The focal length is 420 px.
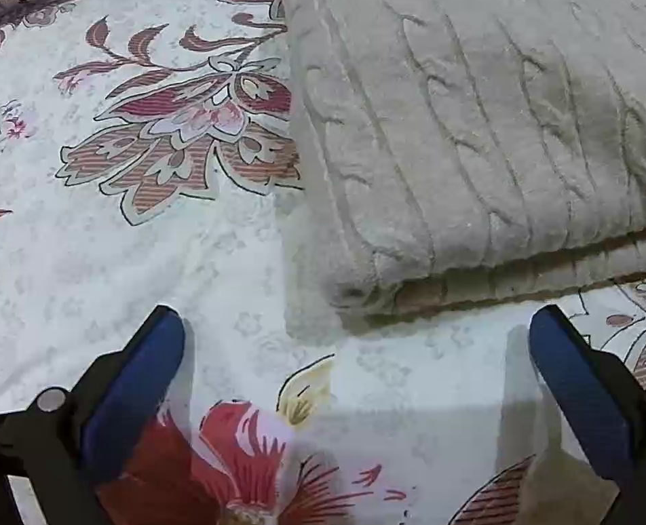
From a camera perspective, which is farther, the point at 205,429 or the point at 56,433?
the point at 205,429

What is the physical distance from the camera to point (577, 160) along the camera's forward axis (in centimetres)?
9.2

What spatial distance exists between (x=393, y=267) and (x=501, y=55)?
0.061 metres

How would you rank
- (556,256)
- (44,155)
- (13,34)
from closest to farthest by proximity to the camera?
(556,256) → (44,155) → (13,34)

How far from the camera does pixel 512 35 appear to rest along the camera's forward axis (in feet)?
0.291

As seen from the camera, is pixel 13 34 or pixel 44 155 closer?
pixel 44 155

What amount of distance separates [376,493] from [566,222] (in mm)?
80

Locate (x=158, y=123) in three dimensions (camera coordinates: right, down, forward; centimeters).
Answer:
(-6.2, -4.9, 14.0)

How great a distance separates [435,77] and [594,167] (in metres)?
0.050

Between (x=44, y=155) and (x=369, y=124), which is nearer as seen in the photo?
(x=369, y=124)

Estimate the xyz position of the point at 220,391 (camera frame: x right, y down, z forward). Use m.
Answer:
(-0.026, 0.033, 0.099)

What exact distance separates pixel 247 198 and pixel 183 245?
24mm

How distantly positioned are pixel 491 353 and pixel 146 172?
4.72 inches

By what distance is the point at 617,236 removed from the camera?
0.101 m

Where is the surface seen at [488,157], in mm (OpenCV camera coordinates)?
(38, -23, 88)

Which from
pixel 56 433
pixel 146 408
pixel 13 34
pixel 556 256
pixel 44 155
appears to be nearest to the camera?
pixel 56 433

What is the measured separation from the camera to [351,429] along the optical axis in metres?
0.096

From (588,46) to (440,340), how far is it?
97mm

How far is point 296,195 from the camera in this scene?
0.412ft

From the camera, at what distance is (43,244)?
0.115m

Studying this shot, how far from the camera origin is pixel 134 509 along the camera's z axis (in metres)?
0.083

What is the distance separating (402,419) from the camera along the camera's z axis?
0.096m

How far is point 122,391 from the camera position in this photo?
75mm
